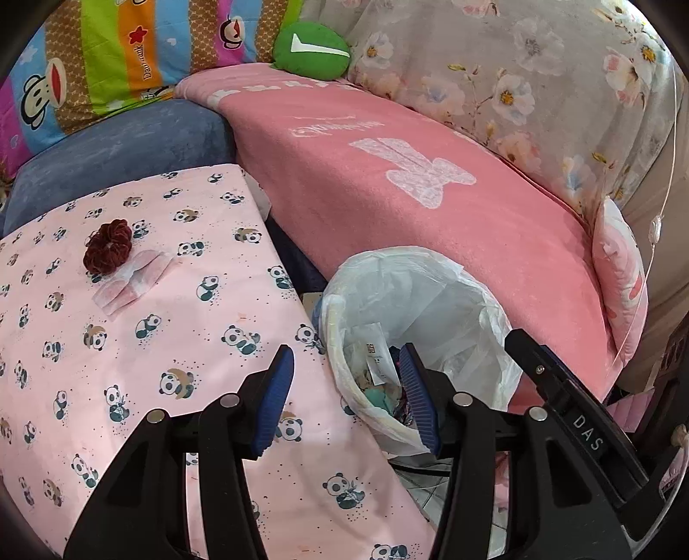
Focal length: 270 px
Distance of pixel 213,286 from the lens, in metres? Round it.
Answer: Somewhere near 0.26 m.
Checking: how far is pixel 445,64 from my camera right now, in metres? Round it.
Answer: Around 0.67 m.
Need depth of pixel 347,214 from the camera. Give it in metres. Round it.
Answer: Somewhere near 0.45 m.
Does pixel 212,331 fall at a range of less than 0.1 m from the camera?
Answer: nope
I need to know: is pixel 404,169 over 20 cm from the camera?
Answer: yep
